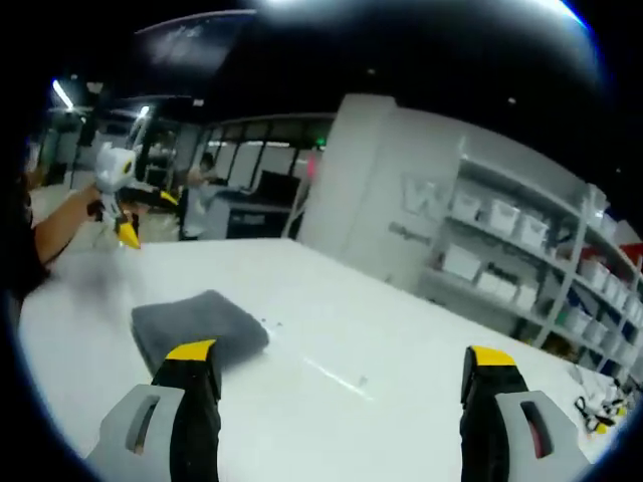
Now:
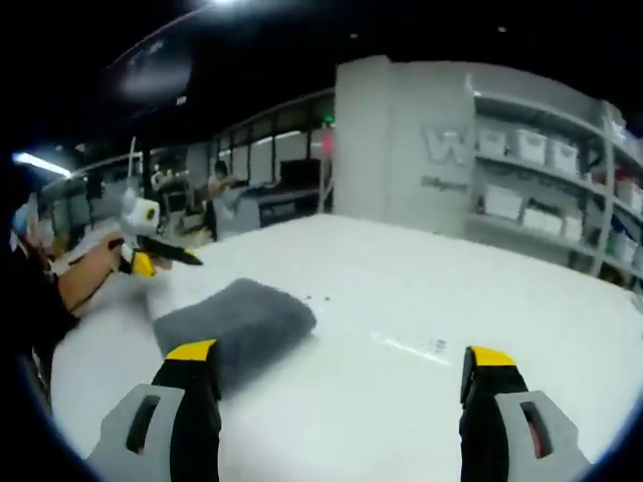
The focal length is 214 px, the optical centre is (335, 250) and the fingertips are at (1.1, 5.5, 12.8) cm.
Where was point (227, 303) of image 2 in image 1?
[199, 311]
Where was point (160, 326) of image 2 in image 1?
[141, 318]
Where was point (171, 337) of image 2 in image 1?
[152, 332]
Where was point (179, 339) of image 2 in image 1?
[159, 335]
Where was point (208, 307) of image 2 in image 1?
[183, 310]
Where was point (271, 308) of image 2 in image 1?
[236, 324]
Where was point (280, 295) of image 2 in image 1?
[244, 314]
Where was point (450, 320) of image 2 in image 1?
[388, 367]
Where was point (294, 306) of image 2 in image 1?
[254, 326]
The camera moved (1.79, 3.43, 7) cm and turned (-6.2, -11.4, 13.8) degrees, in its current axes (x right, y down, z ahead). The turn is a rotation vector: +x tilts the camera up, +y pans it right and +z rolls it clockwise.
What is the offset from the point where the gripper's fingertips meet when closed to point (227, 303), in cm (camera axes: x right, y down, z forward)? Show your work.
Match in image 1: (199, 311)
Lens distortion: too large to triangulate
Depth: about 26.6 cm
Right of the camera: about -15.2 cm
Down from the camera: about 7.5 cm
Offset = (right, down, depth) - fingertips = (-15.2, 7.5, 26.6) - (1.1, 5.5, 12.8) = (-16.3, 2.0, 13.8) cm
Is that point where the fingertips would close? no
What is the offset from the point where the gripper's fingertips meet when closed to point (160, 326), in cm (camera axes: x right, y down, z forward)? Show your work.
Match in image 1: (141, 318)
Lens distortion: too large to triangulate
Depth: about 20.4 cm
Right of the camera: about -24.0 cm
Down from the camera: about 10.5 cm
Offset = (right, down, depth) - fingertips = (-24.0, 10.5, 20.4) - (1.1, 5.5, 12.8) = (-25.1, 5.0, 7.6) cm
Is that point where the fingertips would close? no
